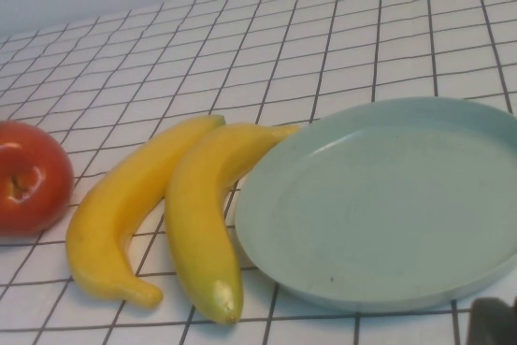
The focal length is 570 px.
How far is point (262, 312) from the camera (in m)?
0.30
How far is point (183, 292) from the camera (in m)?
0.32
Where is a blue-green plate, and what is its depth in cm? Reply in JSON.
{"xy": [403, 197], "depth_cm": 33.1}
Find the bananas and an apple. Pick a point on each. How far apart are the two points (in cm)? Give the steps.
Bananas: at (131, 211), depth ≈ 36.4 cm
Apple: at (34, 187), depth ≈ 38.5 cm
Offset in the image plane ≈ 7.3 cm
Depth offset = 38.5 − 36.4 = 2.1 cm
Straight-line distance = √(offset in the image plane² + depth offset²) = √(7.3² + 2.1²) = 7.6 cm
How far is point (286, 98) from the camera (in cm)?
47.7
